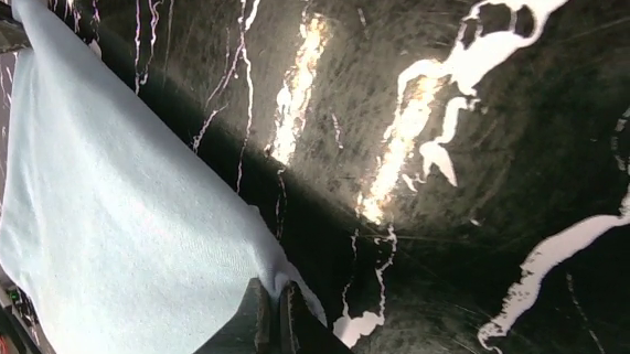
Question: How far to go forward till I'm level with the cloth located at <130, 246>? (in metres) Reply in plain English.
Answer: In the gripper's forward direction, the gap from the tips to the cloth located at <130, 246> measures 0.045 metres.

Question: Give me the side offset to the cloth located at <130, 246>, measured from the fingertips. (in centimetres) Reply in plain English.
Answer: With respect to the gripper tips, the lateral displacement of the cloth located at <130, 246> is 6.9 centimetres left.

